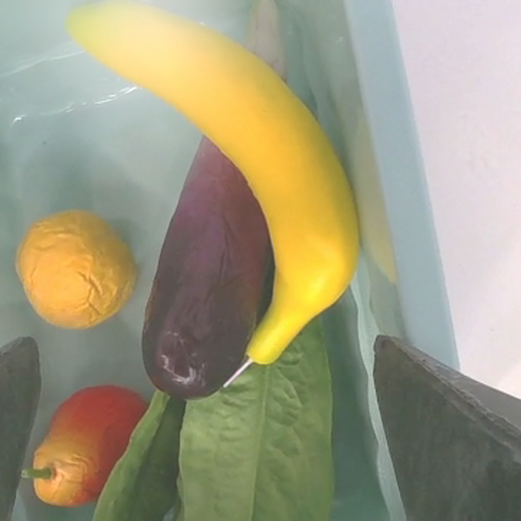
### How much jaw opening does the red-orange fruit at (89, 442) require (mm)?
38mm.

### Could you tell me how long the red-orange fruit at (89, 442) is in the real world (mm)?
63mm.

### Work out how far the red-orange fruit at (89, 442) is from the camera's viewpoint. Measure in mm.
262mm.

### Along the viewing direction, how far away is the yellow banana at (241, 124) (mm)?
201mm.

